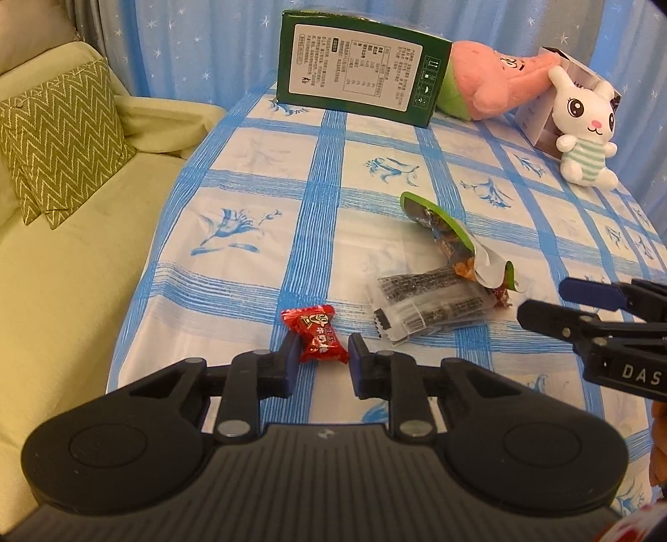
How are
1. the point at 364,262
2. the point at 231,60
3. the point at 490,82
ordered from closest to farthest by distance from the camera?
the point at 364,262, the point at 490,82, the point at 231,60

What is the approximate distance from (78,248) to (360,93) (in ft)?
2.31

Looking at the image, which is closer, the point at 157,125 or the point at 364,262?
the point at 364,262

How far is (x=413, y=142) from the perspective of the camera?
33.3 centimetres

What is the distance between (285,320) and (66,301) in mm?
623

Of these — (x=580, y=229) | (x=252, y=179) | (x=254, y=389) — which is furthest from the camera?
(x=580, y=229)

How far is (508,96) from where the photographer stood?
1.223 ft

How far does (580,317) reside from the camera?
4.80 inches

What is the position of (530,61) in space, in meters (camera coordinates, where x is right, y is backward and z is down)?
(0.330, -0.339, -0.326)

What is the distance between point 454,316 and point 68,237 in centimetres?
84.7

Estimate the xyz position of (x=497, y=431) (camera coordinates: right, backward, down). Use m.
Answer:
(0.037, -0.053, 0.037)

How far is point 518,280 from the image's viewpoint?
0.22 meters

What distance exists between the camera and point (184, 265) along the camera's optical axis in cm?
19.0

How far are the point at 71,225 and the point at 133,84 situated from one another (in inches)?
22.76

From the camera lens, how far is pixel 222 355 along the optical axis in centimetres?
16.1

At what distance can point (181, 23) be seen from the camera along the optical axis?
0.65m

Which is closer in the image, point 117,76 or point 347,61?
point 347,61

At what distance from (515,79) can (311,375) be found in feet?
1.64

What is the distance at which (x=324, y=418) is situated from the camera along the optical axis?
5.82 inches

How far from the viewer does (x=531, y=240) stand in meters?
0.26

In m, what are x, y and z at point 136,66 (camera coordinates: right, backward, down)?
(-0.656, -0.771, -0.685)

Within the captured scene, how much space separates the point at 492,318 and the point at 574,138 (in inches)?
14.21

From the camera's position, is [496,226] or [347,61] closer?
[496,226]
